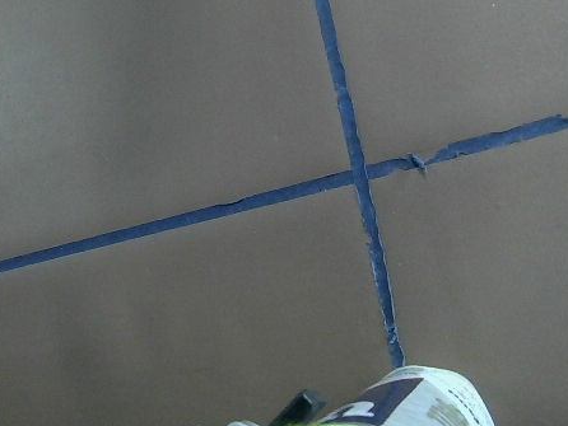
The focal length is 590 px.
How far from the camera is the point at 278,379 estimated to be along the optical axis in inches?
16.21

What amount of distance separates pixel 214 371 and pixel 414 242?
6.75 inches

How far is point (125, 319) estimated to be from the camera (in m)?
0.46

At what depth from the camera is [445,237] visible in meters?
0.39

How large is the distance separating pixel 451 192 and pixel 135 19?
28.9 cm

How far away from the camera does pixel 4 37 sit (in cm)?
53.1

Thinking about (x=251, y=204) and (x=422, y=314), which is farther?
(x=251, y=204)

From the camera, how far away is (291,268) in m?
0.42

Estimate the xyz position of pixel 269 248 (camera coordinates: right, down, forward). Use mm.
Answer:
(-11, 26, 426)

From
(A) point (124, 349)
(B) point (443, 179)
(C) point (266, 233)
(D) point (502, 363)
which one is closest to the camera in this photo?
(D) point (502, 363)

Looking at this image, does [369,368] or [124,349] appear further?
[124,349]

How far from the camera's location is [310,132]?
1.397 ft

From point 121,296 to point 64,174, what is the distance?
0.12 meters

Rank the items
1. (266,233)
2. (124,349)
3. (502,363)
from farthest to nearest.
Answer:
(124,349)
(266,233)
(502,363)

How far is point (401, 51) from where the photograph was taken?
412 millimetres

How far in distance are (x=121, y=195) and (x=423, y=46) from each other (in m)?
0.25

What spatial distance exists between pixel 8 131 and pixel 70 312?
0.581 feet

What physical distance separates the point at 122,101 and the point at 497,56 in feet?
0.93

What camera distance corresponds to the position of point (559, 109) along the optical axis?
37.6 centimetres

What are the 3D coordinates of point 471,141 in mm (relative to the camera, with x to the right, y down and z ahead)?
(119, -45, 390)

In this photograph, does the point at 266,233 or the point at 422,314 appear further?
the point at 266,233

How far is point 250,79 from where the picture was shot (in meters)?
0.45

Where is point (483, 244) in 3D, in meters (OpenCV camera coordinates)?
(0.124, 0.020, 0.380)
